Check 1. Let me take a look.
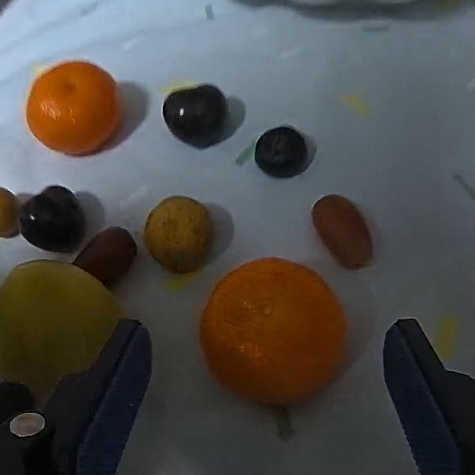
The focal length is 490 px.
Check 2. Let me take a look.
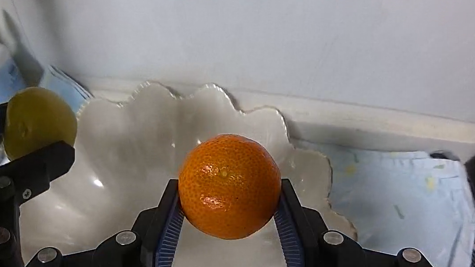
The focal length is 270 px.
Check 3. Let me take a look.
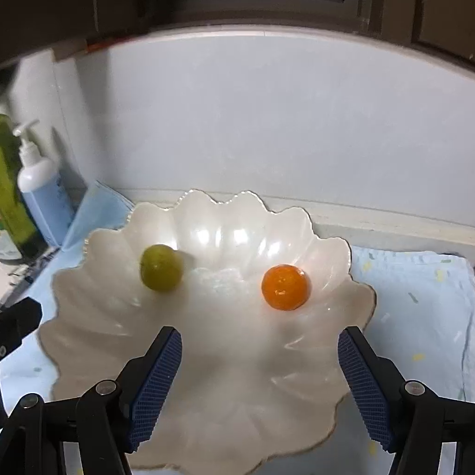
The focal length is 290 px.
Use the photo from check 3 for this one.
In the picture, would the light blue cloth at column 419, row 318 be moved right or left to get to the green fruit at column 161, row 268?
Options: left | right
left
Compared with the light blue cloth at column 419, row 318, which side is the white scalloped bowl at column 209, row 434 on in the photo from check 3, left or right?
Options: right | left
left
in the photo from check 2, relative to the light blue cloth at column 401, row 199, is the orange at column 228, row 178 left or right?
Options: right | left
left
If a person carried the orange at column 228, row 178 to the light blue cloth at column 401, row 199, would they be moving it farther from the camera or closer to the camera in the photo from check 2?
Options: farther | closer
farther
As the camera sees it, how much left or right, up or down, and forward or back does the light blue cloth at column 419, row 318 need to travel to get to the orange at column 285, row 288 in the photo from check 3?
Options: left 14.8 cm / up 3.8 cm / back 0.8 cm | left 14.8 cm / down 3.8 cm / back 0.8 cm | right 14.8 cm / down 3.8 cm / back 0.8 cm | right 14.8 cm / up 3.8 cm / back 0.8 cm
left 14.8 cm / up 3.8 cm / back 0.8 cm
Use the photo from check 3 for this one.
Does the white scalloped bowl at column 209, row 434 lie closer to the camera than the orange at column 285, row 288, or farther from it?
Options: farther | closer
closer
